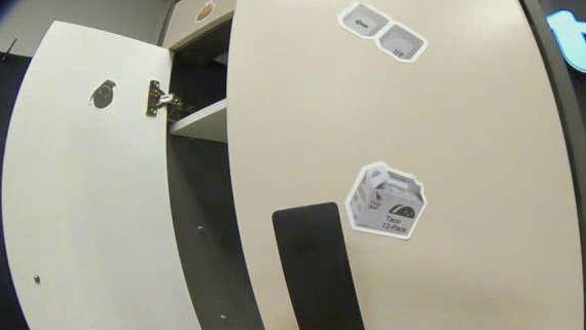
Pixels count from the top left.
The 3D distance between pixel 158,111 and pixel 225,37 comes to 17.1 cm.
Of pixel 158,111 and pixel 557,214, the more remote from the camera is pixel 158,111.
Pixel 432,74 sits 25.3 cm from the camera.
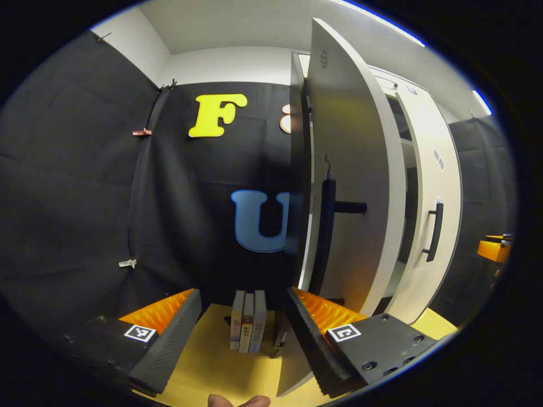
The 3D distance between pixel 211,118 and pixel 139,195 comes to 54.7 cm.
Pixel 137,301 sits 55.1 cm from the camera.
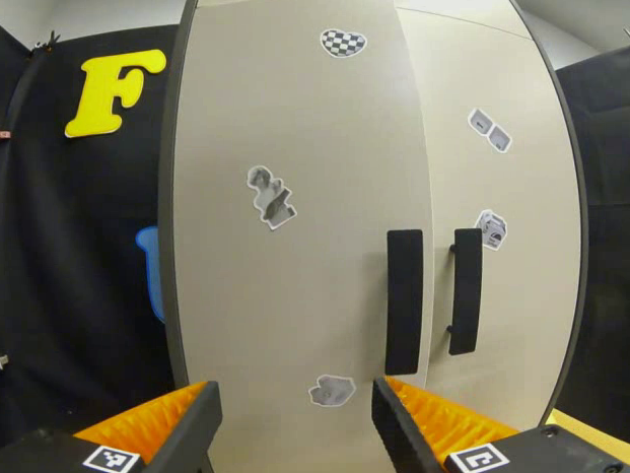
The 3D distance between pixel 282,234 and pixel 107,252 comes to 64.8 cm.
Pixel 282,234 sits 28.0 cm from the camera.
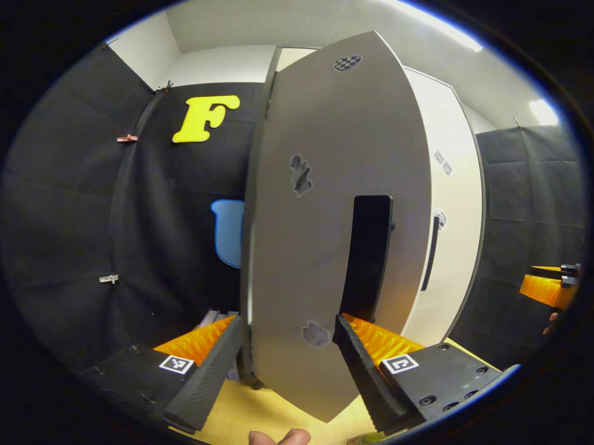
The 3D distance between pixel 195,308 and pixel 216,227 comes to 42.1 cm.
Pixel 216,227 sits 74.7 cm from the camera.
